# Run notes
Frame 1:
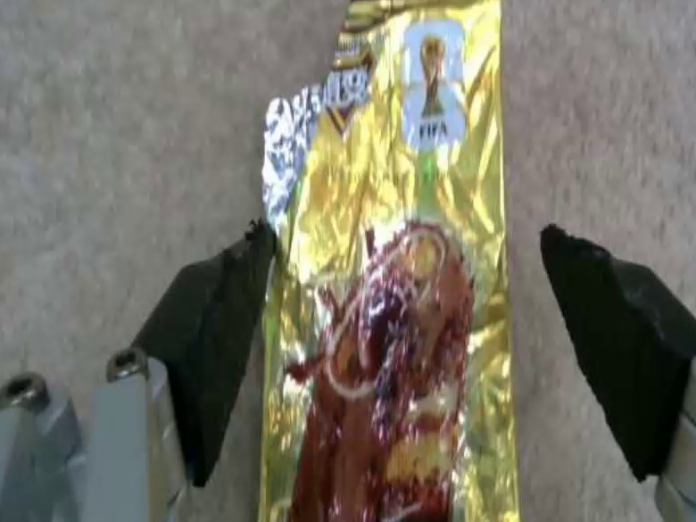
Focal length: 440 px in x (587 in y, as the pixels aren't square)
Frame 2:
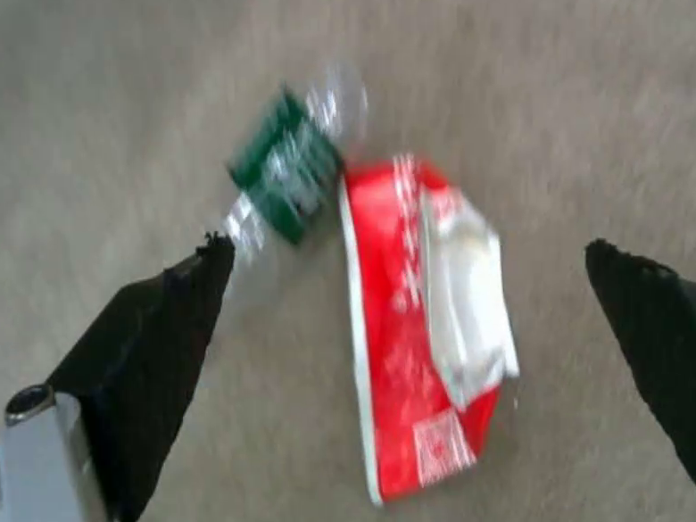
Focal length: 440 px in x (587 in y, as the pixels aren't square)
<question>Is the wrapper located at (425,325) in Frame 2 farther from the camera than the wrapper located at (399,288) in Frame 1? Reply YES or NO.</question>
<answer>YES</answer>
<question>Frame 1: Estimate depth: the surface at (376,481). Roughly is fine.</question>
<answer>127 mm</answer>
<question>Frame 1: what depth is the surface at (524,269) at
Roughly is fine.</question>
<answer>157 mm</answer>
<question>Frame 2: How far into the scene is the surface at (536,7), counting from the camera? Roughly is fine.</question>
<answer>313 mm</answer>
